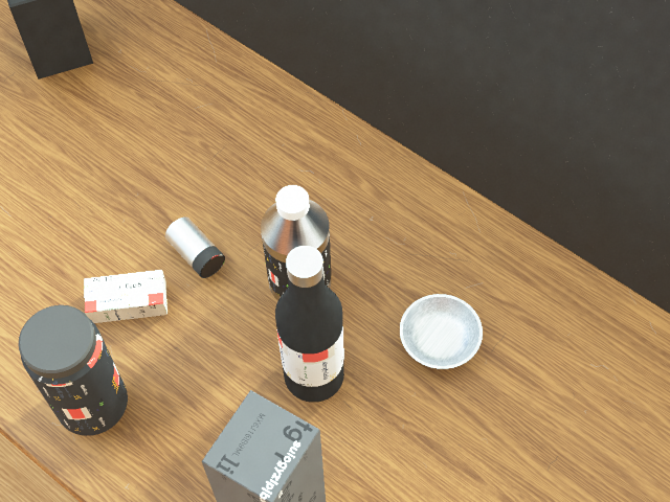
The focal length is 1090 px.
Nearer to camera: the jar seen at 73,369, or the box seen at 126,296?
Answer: jar
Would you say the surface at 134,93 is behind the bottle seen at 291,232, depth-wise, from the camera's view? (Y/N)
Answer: Y
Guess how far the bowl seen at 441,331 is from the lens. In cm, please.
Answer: 110.5
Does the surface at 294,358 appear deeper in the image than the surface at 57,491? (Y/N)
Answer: N
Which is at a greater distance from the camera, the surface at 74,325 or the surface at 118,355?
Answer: surface at 118,355
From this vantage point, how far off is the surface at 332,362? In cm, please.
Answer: 100.8
